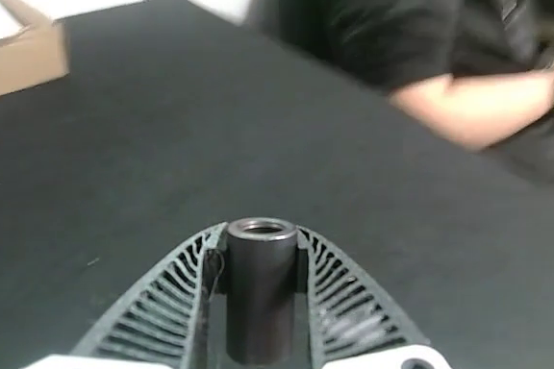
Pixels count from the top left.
* **breadth of the sleeve:** 0.020 metres
* **the sleeve z distance from camera:** 0.120 metres
* **approx. length of the sleeve:** 0.042 metres
